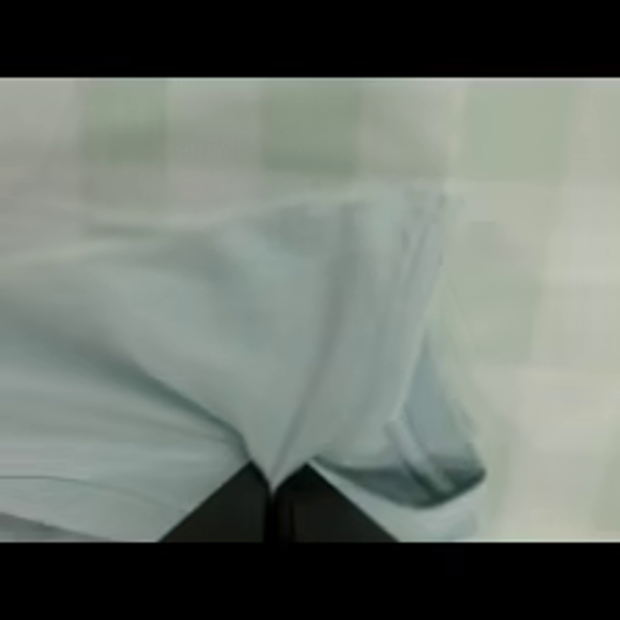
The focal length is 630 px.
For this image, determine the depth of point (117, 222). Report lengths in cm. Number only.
28.1
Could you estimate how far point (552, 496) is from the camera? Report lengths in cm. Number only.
29.4
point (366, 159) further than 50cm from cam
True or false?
false
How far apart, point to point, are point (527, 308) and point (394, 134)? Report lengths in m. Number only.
0.091
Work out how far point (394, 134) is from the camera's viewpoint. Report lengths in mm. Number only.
254
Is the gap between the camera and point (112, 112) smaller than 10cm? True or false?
false
